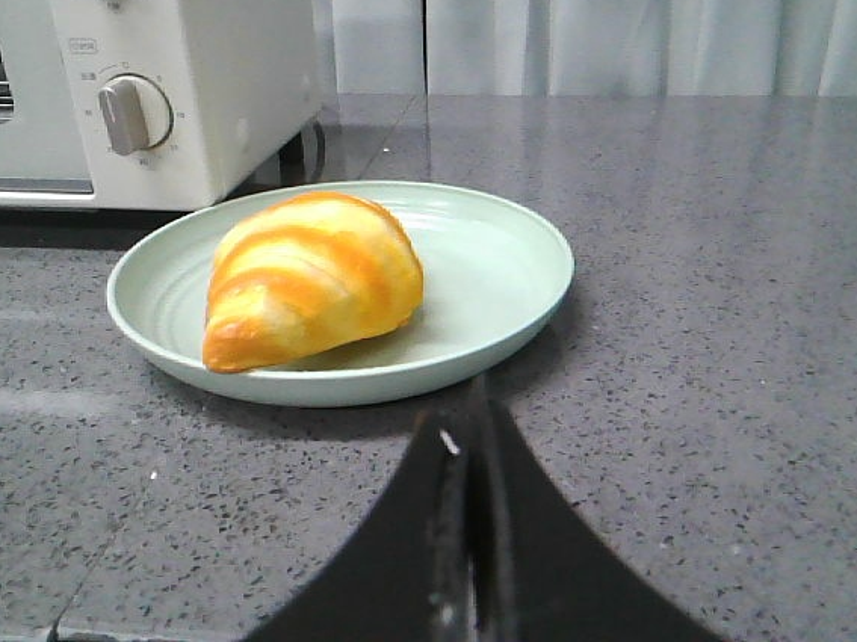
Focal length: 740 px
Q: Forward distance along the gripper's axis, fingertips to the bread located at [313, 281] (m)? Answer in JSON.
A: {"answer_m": 0.141}
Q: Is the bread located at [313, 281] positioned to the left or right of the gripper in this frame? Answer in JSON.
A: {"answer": "left"}
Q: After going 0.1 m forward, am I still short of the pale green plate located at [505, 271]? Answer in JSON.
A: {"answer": true}
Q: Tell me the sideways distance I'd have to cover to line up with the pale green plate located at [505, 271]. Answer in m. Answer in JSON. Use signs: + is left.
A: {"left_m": -0.021}
